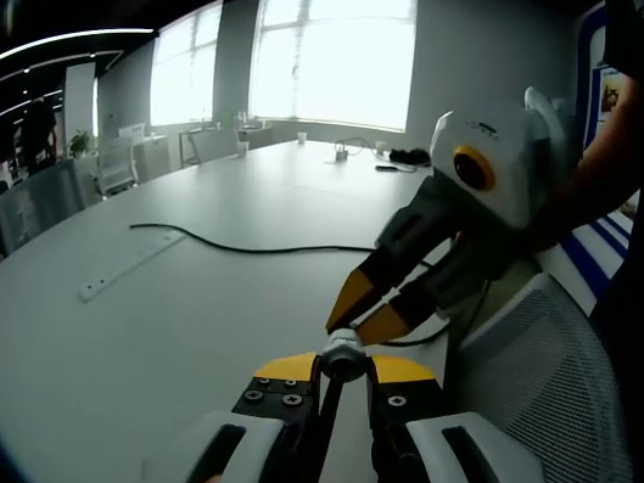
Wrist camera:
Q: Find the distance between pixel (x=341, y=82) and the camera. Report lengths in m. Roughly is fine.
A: From where the picture was taken, pixel (x=341, y=82) is about 2.25m away.
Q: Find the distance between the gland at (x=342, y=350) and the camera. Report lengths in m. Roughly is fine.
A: From where the picture was taken, the gland at (x=342, y=350) is about 0.11m away.
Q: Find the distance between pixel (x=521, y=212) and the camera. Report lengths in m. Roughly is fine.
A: From where the picture was taken, pixel (x=521, y=212) is about 0.11m away.
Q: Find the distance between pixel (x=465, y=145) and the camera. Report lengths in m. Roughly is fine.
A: From where the picture was taken, pixel (x=465, y=145) is about 0.12m away.
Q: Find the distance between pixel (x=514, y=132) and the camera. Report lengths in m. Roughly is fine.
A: From where the picture was taken, pixel (x=514, y=132) is about 0.09m away.
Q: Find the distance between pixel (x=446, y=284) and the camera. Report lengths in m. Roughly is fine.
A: From where the picture was taken, pixel (x=446, y=284) is about 0.15m away.
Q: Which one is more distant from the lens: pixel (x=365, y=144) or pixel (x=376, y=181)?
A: Of pixel (x=365, y=144) and pixel (x=376, y=181), the one sitting further away is pixel (x=365, y=144).
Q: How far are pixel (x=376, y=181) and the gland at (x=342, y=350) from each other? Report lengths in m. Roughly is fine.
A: Taking depth into account, pixel (x=376, y=181) and the gland at (x=342, y=350) are 0.99m apart.
